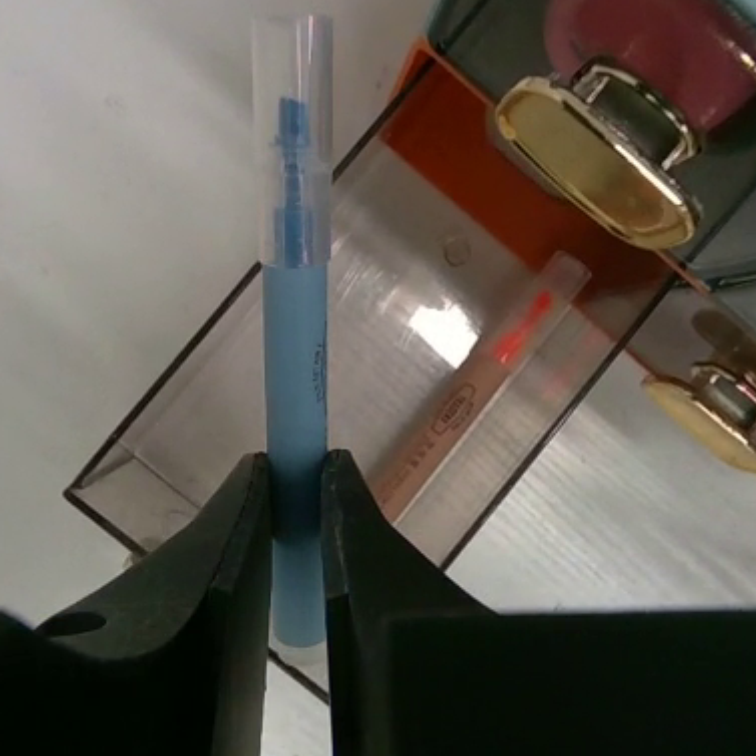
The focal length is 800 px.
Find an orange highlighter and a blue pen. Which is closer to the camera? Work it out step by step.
Orange highlighter: pixel (500, 351), depth ≈ 24.2 cm
Blue pen: pixel (291, 45), depth ≈ 11.7 cm
Depths: 11.7 < 24.2
Answer: blue pen
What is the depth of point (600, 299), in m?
0.234
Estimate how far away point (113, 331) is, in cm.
23.8
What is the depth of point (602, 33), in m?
0.126
